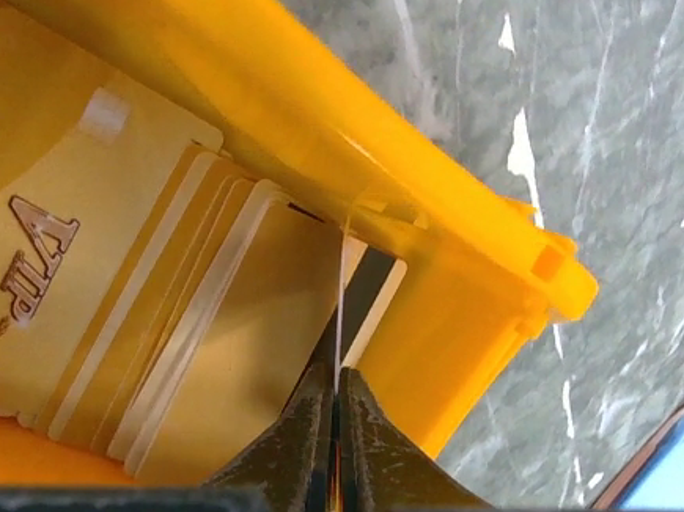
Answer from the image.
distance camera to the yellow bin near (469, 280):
6.0 inches
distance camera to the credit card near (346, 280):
6.8 inches
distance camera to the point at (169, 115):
5.9 inches
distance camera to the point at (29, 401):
5.9 inches
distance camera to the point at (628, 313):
9.9 inches
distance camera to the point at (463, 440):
9.2 inches
